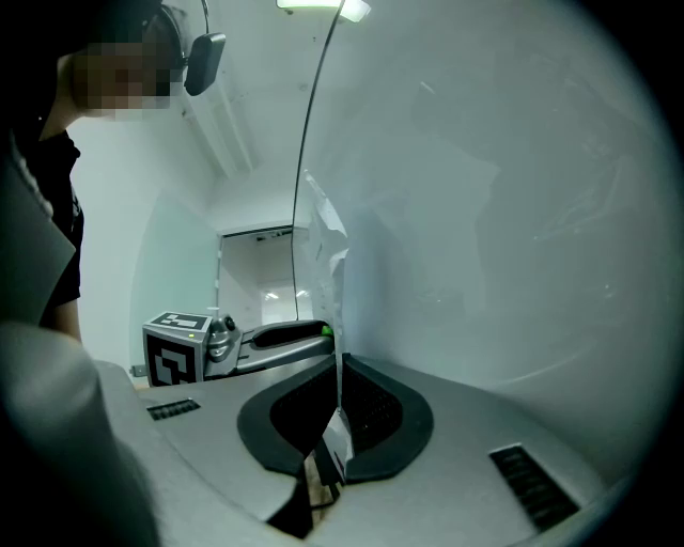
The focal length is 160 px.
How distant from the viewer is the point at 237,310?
179.4cm

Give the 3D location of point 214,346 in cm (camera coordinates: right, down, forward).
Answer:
(-12.0, 7.1, 12.0)

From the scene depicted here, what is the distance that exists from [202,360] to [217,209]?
2.432 m

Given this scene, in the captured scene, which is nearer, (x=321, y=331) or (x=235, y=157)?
(x=321, y=331)

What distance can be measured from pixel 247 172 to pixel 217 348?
9.050ft

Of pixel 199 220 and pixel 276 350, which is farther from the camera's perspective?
pixel 199 220

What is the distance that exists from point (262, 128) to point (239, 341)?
2.644 metres

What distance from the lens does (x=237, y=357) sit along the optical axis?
12.1 centimetres

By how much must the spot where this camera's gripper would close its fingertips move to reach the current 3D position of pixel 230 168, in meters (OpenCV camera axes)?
(-1.619, -1.558, 1.728)

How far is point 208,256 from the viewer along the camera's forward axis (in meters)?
1.415

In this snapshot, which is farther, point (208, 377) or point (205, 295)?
point (205, 295)

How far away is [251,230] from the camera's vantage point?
1705mm

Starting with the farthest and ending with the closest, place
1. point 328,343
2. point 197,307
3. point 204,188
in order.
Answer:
1. point 204,188
2. point 197,307
3. point 328,343

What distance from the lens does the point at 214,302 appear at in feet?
4.560

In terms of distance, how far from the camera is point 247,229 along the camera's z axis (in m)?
1.703

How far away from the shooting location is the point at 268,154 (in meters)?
1.978

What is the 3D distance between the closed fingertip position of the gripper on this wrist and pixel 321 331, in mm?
84

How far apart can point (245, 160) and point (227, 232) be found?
1129mm

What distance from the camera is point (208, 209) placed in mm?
1744

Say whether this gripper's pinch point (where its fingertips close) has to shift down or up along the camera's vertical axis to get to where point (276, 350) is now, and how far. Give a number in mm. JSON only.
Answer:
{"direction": "down", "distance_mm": 23}

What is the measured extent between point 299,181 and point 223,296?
67.73 inches

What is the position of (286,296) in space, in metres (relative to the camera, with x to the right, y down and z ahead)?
(-0.924, 0.426, 2.614)

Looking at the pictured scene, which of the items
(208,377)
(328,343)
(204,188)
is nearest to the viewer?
(208,377)

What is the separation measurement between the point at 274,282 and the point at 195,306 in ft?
5.000

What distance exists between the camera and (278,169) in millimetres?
2045

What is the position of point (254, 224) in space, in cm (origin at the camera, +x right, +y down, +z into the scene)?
(-102.6, -54.8, 173.0)
